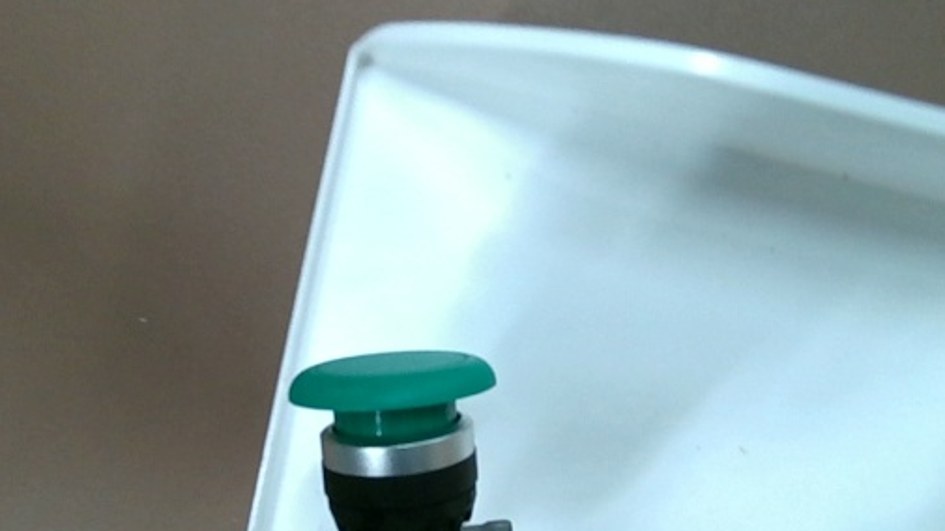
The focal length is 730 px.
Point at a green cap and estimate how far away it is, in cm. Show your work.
Location: (390, 399)
Opposite edges: (290, 398), (457, 398)
Size in pixels = 457 − 290 = 167 px
True size ≈ 3.2 cm
Distance = focal length × true size / size in pixels = 730 × 3.2 / 167 = 14.0 cm
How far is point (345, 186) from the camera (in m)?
0.239
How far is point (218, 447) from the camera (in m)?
0.299
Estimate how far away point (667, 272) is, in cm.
25.1
